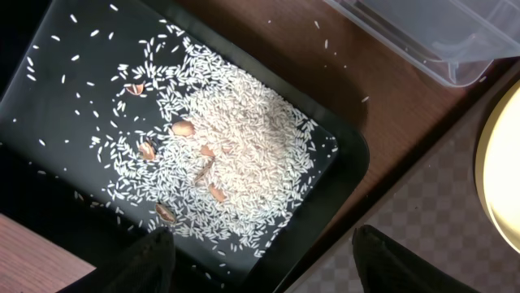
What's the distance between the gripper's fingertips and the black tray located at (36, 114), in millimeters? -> It's 222 mm.
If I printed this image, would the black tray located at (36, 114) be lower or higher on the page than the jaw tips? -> The black tray located at (36, 114) is higher in the image.
